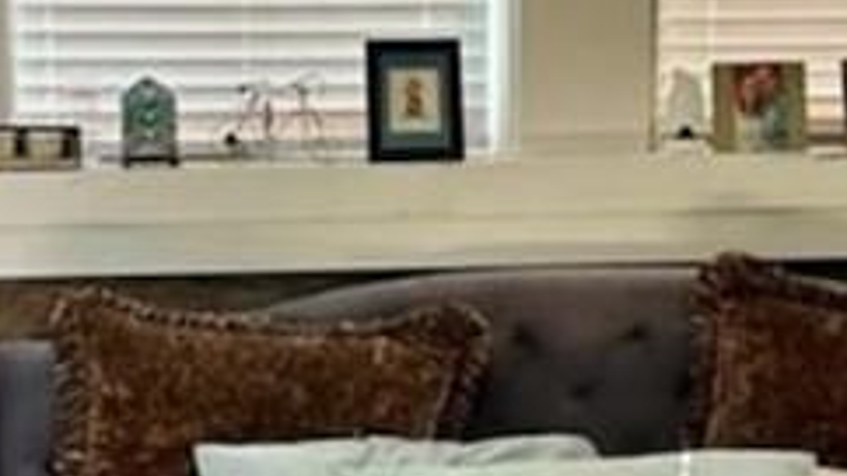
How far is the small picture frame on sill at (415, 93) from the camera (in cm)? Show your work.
Endpoints: (415, 38), (415, 163)
Physical size ≈ 21.3 cm
Size in pixels = 163 − 38 = 125 px
Focal length ≈ 2510 px
Depth = focal length × physical size ÷ size in pixels = 2510 × 21.3 ÷ 125 = 427.7 cm
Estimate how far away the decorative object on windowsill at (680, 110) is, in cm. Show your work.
Endpoints: (682, 66), (682, 144)
Physical size ≈ 13.9 cm
Size in pixels = 144 − 66 = 78 px
Depth = focal length × physical size ÷ size in pixels = 2510 × 13.9 ÷ 78 = 447.3 cm
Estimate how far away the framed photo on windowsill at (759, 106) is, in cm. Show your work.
Endpoints: (710, 106), (807, 106)
Physical size ≈ 16.8 cm
Size in pixels = 807 − 710 = 97 px
Depth = focal length × physical size ÷ size in pixels = 2510 × 16.8 ÷ 97 = 434.7 cm
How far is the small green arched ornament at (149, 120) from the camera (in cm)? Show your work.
Endpoints: (147, 75), (148, 165)
Physical size ≈ 15.2 cm
Size in pixels = √((148 − 147)² + (165 − 75)²) = 90 px
Depth = focal length × physical size ÷ size in pixels = 2510 × 15.2 ÷ 90 = 423.9 cm
